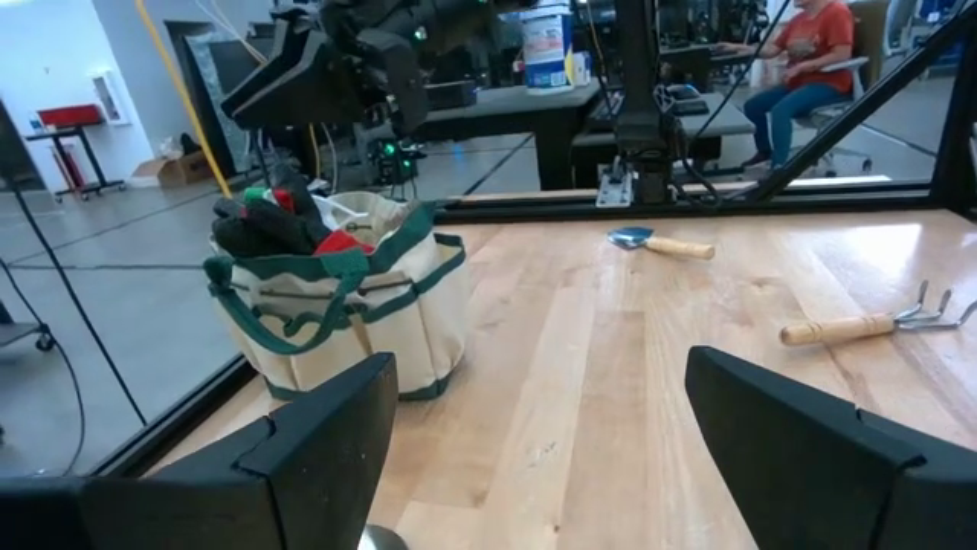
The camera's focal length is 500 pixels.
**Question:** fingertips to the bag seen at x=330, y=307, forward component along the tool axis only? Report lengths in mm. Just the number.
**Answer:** 178

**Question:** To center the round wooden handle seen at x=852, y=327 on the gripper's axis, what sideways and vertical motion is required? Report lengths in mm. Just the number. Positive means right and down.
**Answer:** [+276, +113]

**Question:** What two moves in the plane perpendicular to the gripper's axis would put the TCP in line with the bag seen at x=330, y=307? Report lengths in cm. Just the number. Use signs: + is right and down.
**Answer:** [-11, +6]

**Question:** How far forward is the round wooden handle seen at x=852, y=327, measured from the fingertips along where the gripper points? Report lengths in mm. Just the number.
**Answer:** 258

